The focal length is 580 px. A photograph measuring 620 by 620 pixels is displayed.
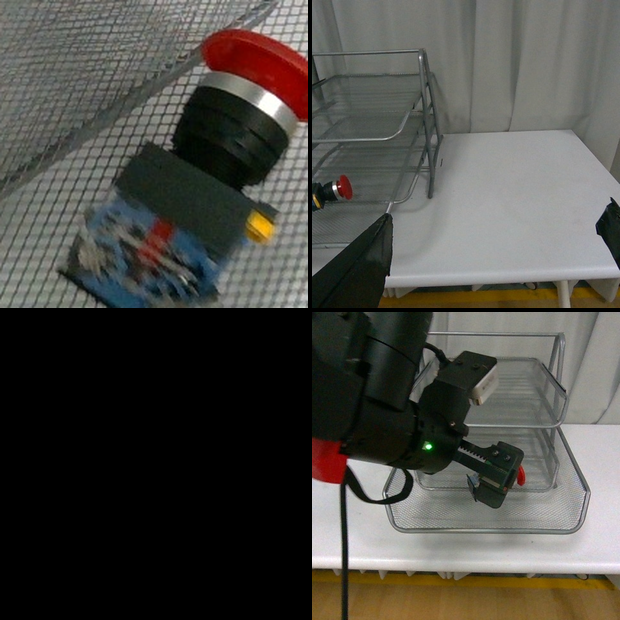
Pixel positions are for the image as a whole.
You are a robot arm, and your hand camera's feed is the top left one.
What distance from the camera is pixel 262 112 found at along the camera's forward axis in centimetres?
13.9

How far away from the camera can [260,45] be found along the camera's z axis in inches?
5.58

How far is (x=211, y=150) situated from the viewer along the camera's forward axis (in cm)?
13.8

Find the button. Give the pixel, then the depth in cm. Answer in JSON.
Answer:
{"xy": [201, 183], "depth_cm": 13.2}

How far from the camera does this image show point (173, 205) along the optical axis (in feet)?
0.427

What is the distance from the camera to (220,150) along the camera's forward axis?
13.8cm

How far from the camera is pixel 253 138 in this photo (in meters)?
0.138
